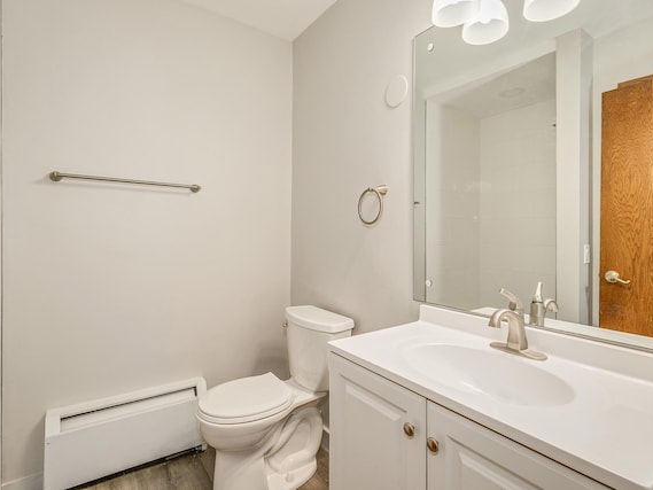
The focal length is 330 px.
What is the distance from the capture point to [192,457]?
1700 millimetres

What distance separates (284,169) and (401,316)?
1224mm

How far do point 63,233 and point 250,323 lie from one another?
3.50 feet

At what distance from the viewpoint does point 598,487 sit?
0.54m

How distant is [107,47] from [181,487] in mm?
2106

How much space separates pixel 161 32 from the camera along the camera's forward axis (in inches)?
67.9

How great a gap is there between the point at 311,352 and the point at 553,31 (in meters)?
1.52

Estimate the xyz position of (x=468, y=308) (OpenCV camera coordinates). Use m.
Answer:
(0.53, 0.23, 1.25)

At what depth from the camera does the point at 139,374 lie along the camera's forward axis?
5.56 ft

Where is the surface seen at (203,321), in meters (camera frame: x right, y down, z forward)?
(-0.70, 0.44, 1.88)

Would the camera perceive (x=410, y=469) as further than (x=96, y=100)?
No

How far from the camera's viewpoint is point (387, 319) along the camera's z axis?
1.53 m

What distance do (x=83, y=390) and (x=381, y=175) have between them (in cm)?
174

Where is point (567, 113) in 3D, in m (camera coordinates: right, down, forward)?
(0.71, -0.39, 1.01)

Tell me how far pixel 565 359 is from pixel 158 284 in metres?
1.76

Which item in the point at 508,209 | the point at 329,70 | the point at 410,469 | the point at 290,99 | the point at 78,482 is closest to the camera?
the point at 410,469

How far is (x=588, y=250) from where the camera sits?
98 cm

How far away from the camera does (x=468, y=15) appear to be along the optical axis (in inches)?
46.6

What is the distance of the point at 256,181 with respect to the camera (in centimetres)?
206

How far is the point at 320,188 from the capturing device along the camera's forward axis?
1.93m

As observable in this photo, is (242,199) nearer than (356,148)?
No

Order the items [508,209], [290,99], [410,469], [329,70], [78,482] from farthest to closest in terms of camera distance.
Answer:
[290,99], [329,70], [78,482], [508,209], [410,469]

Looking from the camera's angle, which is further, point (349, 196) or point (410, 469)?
point (349, 196)
